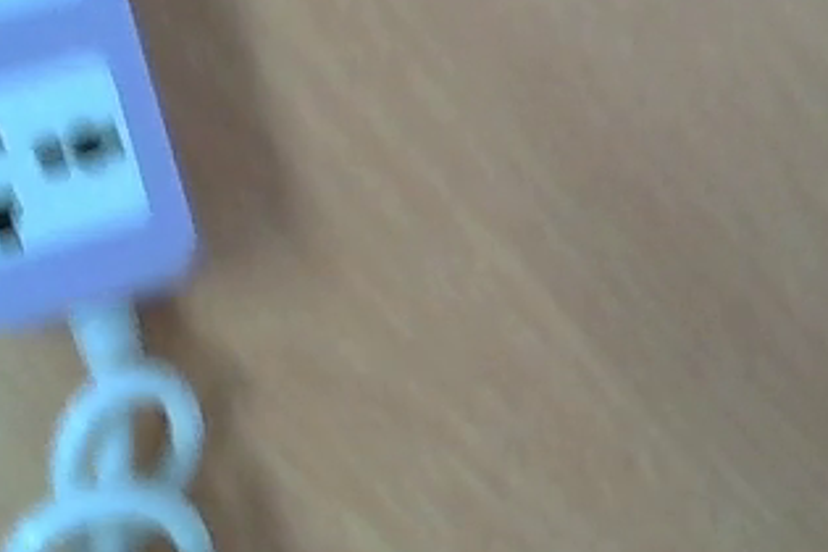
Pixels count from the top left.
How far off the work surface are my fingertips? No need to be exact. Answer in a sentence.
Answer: The drop is 15 centimeters.
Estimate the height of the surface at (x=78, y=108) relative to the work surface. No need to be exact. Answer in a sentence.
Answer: Its height is 3 centimeters.
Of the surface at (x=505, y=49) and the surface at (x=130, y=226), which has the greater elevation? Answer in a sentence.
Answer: The surface at (x=130, y=226) is higher.
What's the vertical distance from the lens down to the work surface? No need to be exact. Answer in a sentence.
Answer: It's 25 centimeters up.
